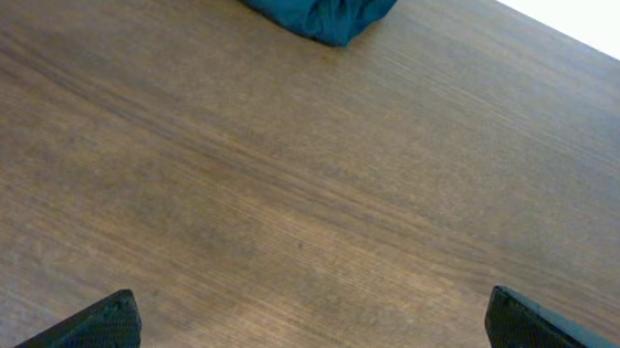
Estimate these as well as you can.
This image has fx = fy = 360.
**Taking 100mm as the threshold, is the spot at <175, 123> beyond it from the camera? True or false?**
True

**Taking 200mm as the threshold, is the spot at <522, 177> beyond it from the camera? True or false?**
True

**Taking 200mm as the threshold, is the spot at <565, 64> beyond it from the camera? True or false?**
True

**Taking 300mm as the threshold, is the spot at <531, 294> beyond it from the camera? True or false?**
False

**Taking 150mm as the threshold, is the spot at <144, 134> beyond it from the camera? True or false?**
True

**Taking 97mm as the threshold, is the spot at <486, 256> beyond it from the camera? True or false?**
True

